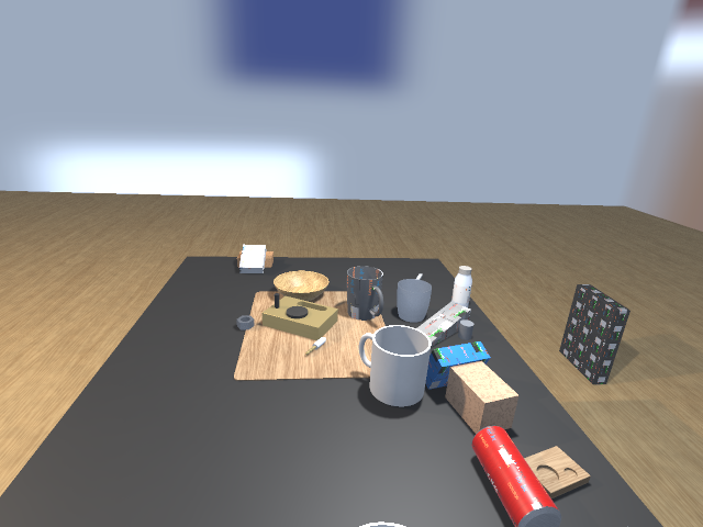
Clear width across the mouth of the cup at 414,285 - 7.6 cm
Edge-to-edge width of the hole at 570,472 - 1.6 cm
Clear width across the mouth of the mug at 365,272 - 7.9 cm
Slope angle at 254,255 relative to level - 28°
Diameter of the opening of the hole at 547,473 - 2.8 cm
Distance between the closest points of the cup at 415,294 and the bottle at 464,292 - 9.0 cm
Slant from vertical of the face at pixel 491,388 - 90°
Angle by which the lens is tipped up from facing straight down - 69°
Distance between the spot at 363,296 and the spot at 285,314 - 17.5 cm
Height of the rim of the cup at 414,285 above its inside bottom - 7.7 cm
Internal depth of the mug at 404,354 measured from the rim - 9.4 cm
